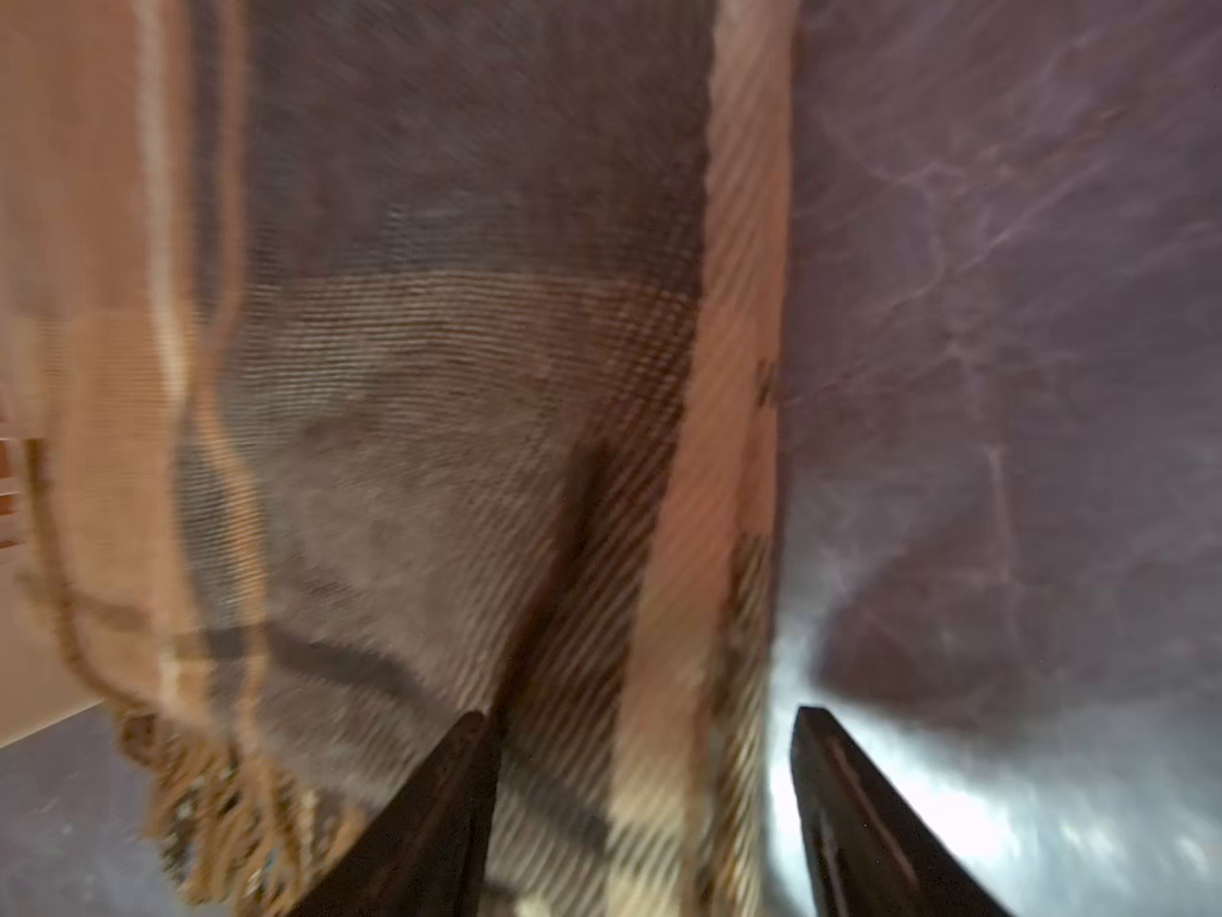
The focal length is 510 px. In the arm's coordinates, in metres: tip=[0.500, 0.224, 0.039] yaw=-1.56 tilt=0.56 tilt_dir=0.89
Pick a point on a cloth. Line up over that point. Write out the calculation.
Cloth: pixel (384, 259)
Spot straight below the gripper: (641, 747)
Gap right in the image ≈ -0.050 m
Gap up in the image ≈ 0.084 m
Image right, in the arm's axes = (cos(yaw), sin(yaw)) = (cos(-1.56), sin(-1.56)) = (0.011, -1.000)
Image up, in the arm's axes = (-sin(yaw), cos(yaw)) = (1.000, 0.011)
Move = gap right × image right + gap up × image up = -0.050 × (0.011, -1.000) + 0.084 × (1.000, 0.011) = (0.083, 0.051) m
Target = tip + move = (0.500, 0.224) + (0.083, 0.051) = (0.583, 0.275) m
Length of the move = √(0.083² + 0.051²) = 0.097 m
Lined up to begin with (within 0.02 m)? 0.097 ≥ 0.02, so no
